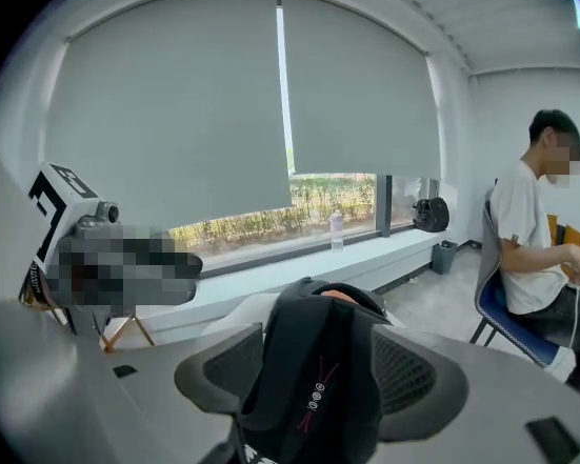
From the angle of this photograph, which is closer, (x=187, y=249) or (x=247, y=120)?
(x=247, y=120)

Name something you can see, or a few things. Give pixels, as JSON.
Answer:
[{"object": "blue chair", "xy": [530, 335]}, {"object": "backpack", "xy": [319, 419]}]

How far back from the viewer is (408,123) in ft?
3.814

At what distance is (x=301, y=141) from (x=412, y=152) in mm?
1189

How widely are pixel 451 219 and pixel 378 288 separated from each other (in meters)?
1.493

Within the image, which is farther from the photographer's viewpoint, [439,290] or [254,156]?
[439,290]

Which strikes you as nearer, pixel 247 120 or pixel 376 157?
pixel 247 120

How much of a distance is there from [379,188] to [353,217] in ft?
1.258

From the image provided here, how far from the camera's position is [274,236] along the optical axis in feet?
4.259

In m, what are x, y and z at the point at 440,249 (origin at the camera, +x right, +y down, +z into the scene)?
(1.662, 0.172, 1.304)

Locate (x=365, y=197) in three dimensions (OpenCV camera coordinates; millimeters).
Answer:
(735, -353, 1441)

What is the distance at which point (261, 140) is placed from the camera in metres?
0.904

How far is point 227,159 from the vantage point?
2.884 feet

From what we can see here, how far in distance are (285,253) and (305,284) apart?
0.431m

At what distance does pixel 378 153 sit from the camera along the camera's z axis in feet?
3.732

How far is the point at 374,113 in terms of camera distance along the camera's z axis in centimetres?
104.7

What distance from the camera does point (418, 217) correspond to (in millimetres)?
1549

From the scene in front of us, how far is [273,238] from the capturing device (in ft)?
4.259
